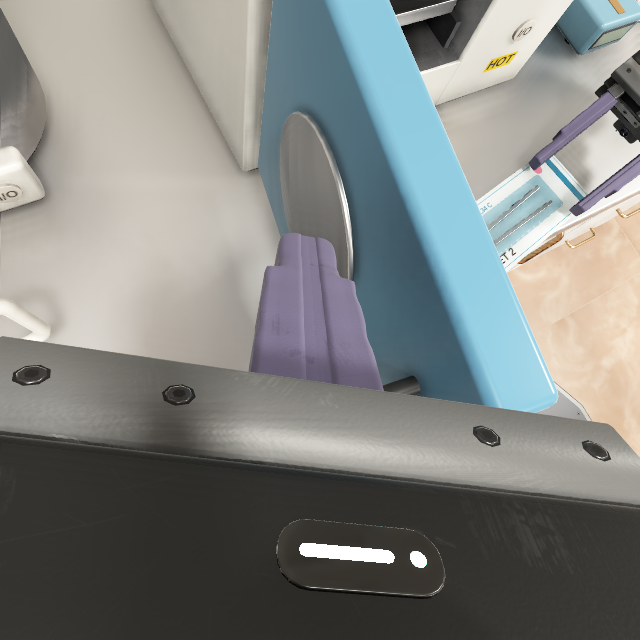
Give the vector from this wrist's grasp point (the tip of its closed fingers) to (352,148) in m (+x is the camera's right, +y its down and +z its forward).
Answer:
(0.022, -0.053, 0.015)

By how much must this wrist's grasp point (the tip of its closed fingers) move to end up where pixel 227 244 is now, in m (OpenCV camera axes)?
(-0.080, -0.048, 0.241)

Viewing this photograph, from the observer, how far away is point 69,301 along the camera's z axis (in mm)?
385

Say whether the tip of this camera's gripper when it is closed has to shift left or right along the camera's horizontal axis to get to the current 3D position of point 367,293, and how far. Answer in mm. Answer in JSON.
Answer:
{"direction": "right", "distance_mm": 31}

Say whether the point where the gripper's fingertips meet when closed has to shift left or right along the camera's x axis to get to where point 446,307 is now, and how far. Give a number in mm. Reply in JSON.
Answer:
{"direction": "right", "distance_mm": 52}

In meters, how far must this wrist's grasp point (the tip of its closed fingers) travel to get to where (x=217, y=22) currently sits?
0.255

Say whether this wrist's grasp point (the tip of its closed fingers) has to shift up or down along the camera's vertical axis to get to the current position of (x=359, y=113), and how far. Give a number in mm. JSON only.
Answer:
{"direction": "up", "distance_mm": 61}

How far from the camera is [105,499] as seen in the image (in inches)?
1.95

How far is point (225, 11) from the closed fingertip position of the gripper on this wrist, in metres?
0.235

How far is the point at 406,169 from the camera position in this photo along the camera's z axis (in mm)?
168

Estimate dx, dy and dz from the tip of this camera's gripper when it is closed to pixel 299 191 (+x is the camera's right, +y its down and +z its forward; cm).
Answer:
(-0.5, -5.7, 9.5)

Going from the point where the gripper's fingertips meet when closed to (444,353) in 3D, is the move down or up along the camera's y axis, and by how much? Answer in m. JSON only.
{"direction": "down", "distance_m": 0.036}

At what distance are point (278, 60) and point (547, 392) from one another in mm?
233

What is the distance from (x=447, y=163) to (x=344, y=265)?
0.080 m

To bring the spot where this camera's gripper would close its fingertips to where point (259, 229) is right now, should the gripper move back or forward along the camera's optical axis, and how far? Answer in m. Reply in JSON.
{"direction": "forward", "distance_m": 0.252}

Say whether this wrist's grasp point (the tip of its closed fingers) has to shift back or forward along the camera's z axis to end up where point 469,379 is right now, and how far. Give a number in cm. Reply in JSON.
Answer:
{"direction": "back", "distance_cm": 2.7}

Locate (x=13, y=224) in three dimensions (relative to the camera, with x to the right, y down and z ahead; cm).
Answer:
(-26.9, -8.4, 39.3)

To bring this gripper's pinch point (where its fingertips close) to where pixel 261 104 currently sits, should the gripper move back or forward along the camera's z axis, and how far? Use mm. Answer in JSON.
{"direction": "forward", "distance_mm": 176}

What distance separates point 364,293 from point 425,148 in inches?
3.16

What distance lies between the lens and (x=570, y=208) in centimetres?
51.4
